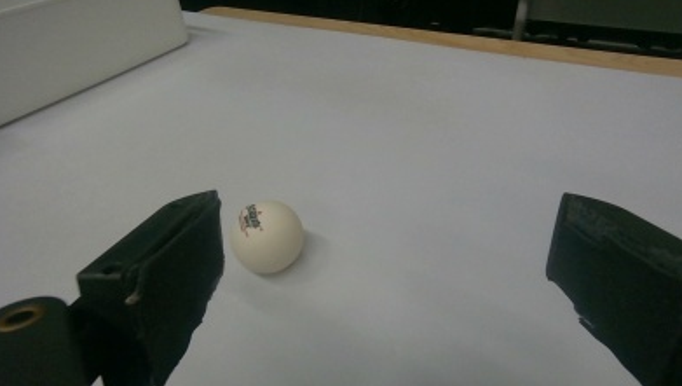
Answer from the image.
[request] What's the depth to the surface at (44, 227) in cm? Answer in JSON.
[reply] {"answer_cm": 26.5}
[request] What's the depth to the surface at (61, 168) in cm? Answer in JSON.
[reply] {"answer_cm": 31.9}
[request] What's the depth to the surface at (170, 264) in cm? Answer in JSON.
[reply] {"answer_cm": 7.0}
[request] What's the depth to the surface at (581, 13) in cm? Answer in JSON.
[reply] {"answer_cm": 135.0}
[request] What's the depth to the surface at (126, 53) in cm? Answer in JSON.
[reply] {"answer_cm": 45.5}
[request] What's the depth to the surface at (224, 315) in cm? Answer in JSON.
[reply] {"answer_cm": 20.2}
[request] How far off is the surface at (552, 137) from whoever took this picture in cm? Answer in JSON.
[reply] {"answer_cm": 29.1}
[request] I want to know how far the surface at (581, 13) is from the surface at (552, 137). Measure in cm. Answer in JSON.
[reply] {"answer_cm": 141.4}
